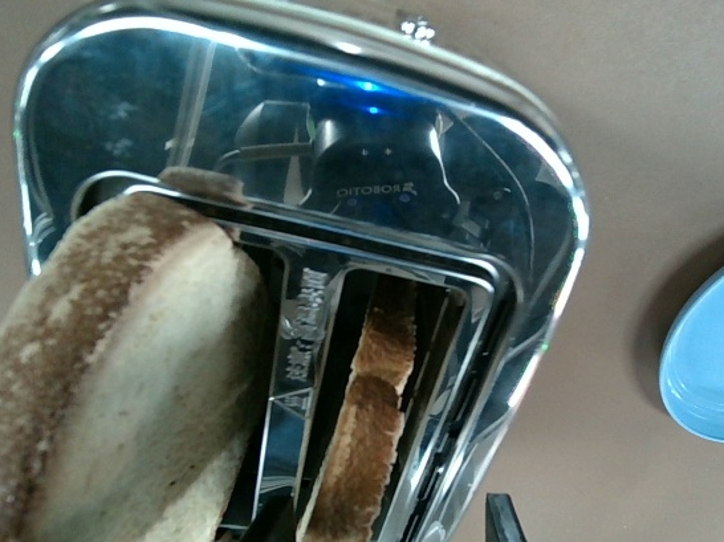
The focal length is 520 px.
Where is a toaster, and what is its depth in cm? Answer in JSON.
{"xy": [387, 155], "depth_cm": 12.3}
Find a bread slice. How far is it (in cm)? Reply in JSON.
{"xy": [344, 509], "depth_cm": 13.8}
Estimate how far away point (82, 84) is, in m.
0.113
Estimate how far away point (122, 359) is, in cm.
9.5
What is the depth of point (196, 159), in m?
0.122
